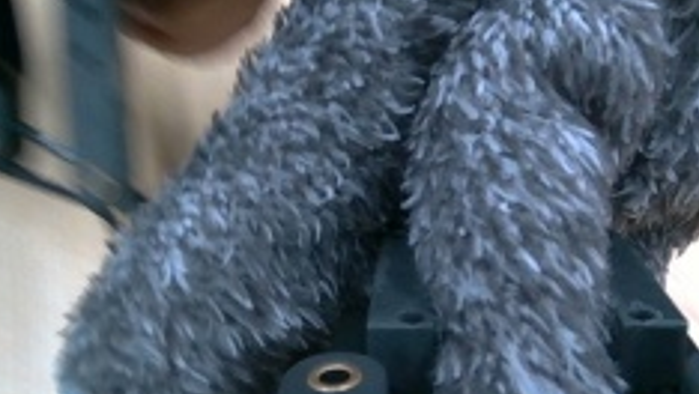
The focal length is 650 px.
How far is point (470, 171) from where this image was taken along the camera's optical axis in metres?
0.076

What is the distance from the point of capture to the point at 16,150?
12.9 centimetres

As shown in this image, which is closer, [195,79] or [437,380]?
[437,380]

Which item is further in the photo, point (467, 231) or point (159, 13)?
point (159, 13)

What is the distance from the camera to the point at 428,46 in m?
0.084

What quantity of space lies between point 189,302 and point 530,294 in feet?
0.147

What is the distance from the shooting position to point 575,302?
6.9cm

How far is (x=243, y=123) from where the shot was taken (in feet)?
0.295

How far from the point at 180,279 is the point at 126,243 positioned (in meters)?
0.012

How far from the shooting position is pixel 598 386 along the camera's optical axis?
66 mm

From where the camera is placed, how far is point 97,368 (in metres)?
0.093

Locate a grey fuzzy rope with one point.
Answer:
(512, 147)

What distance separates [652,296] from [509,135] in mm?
26

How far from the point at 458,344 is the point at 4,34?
10.7cm

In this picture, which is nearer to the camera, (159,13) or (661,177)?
(661,177)

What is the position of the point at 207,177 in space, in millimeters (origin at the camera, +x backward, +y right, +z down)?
(-90, -18, -2)

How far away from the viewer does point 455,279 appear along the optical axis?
0.074 m

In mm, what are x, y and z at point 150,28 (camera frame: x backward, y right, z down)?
(-174, -49, -42)
